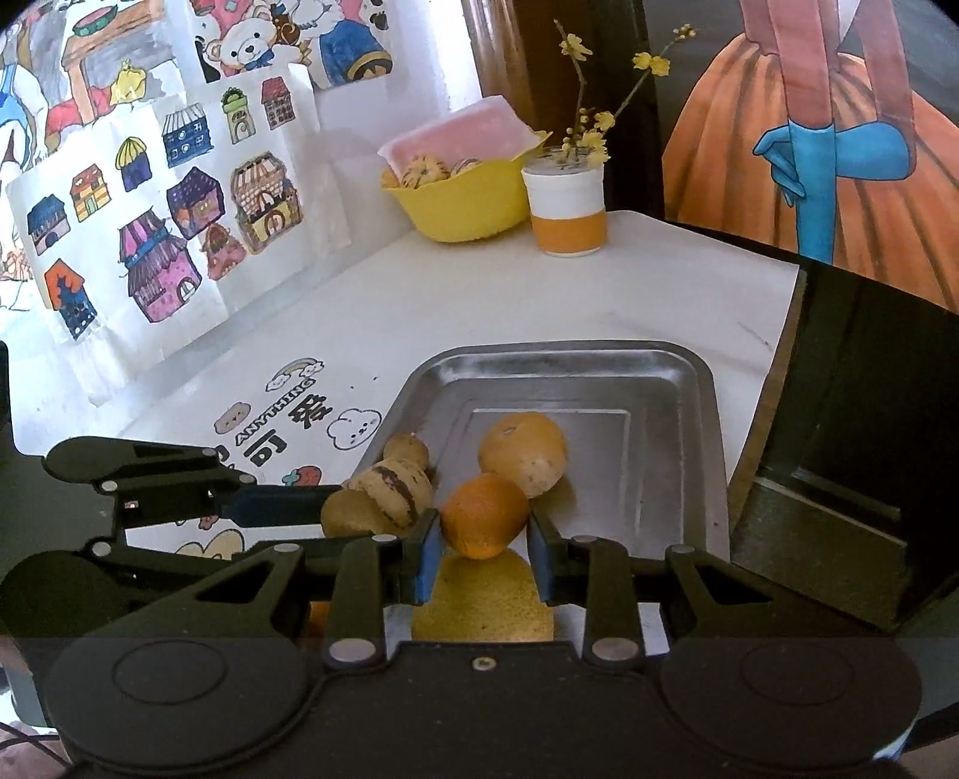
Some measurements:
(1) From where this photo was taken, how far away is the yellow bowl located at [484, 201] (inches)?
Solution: 17.6 in
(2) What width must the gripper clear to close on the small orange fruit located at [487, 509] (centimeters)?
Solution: 3.0 cm
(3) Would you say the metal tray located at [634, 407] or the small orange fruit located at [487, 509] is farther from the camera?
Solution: The metal tray
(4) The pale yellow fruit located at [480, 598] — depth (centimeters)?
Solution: 15.0 cm
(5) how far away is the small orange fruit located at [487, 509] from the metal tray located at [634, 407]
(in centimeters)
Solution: 16.3 cm
